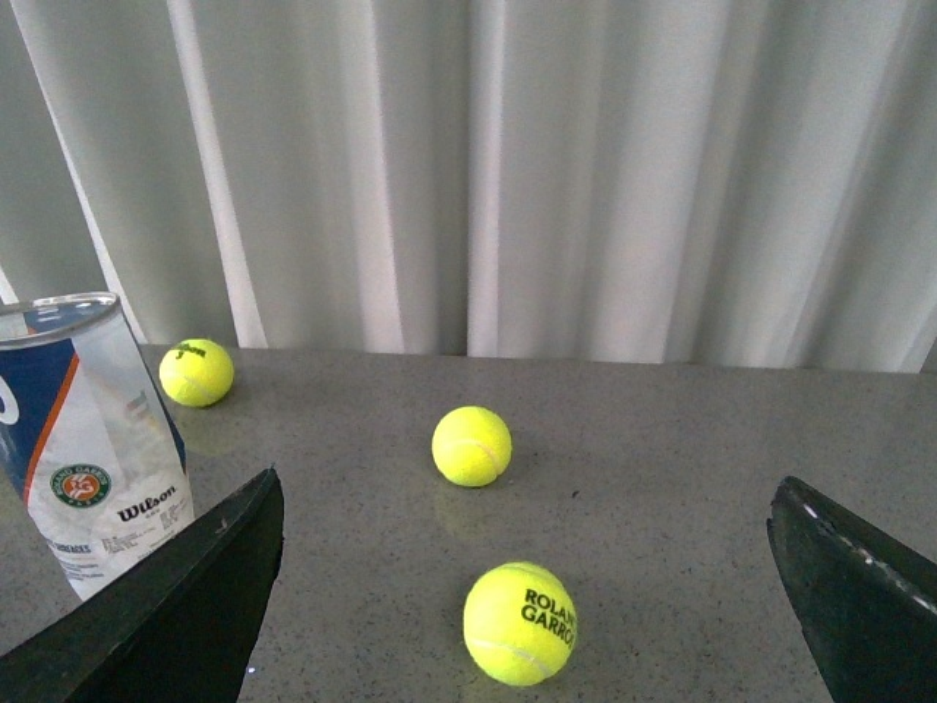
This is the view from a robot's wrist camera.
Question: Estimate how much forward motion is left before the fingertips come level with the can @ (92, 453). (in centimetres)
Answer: 15.2 cm

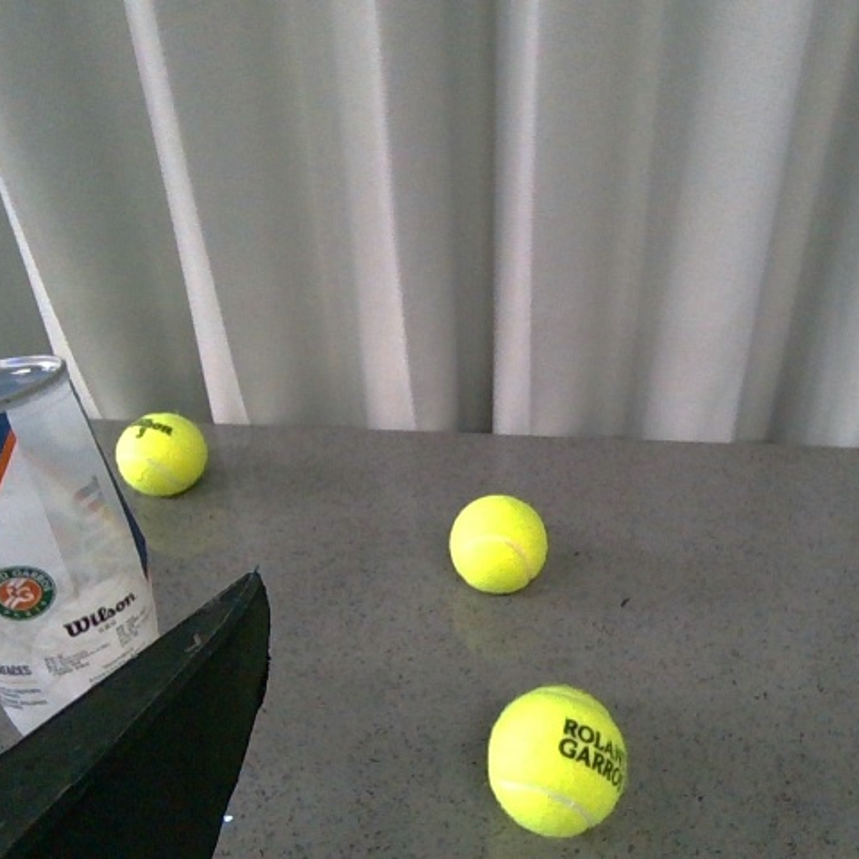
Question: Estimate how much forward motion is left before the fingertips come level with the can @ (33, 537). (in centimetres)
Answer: 15.1 cm

